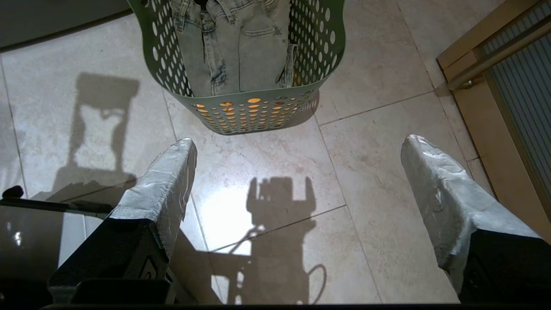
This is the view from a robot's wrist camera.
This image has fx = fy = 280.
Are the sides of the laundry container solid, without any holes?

No, they are perforated.

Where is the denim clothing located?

In the basket.

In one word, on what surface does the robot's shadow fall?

Floor

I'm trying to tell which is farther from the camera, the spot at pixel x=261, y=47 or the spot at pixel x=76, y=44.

the spot at pixel x=76, y=44

